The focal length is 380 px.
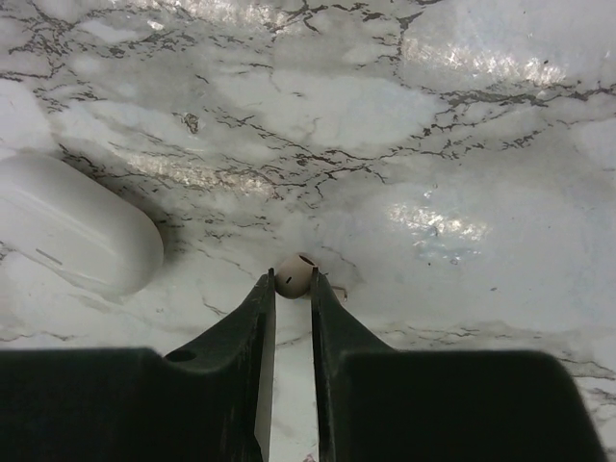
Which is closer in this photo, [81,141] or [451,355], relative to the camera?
[451,355]

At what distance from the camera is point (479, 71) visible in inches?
4.76

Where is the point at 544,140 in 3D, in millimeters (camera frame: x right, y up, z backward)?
(80, 32, -128)

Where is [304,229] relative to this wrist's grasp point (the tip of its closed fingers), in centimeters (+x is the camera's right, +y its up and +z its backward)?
(0.4, 2.1, 0.0)

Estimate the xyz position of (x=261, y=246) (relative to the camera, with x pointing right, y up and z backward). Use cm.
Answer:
(-2.0, -0.6, -15.4)

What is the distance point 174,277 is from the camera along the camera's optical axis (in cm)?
16.4

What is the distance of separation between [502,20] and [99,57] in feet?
0.435

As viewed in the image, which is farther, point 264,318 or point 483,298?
point 483,298

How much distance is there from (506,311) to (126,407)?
15.9 centimetres

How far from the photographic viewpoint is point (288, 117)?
0.433 feet

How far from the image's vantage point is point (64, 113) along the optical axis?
138 mm

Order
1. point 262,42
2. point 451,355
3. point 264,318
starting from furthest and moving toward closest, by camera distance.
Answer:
1. point 262,42
2. point 264,318
3. point 451,355

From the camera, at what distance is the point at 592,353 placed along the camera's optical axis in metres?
0.162

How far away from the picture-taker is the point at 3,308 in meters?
0.180

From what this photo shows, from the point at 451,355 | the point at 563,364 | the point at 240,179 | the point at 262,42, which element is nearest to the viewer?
the point at 451,355

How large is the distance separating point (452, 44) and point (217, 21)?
76 mm

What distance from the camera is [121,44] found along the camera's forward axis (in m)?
0.127

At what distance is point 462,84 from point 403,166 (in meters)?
0.032

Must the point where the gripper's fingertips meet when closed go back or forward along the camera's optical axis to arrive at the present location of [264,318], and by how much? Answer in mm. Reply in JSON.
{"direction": "back", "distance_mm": 49}

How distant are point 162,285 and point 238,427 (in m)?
0.116

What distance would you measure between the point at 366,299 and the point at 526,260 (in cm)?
6.5

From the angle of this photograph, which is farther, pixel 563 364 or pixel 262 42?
pixel 563 364

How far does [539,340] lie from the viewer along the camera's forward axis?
161 millimetres

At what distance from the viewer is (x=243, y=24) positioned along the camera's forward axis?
121 millimetres

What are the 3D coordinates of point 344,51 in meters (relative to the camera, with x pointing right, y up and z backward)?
(0.011, 0.059, -0.122)

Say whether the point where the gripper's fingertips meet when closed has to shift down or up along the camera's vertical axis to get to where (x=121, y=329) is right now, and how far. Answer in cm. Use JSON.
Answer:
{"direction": "down", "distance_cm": 2.6}

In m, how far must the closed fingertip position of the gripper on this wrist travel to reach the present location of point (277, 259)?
0.013
